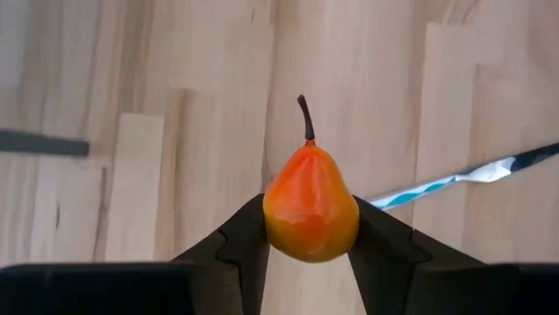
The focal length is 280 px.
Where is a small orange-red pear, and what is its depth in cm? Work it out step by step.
Position in the image: (311, 206)
Opposite edges: (263, 204), (337, 167)
Size in pixels = sqrt((337 - 263)**2 + (204 - 167)**2) = 83 px
True size ~ 2.4 cm
Depth = focal length * true size / size in pixels = 280 * 2.4 / 83 = 8.1 cm
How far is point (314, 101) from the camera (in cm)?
25.4
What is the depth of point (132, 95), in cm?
25.4
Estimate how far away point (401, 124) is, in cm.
25.3
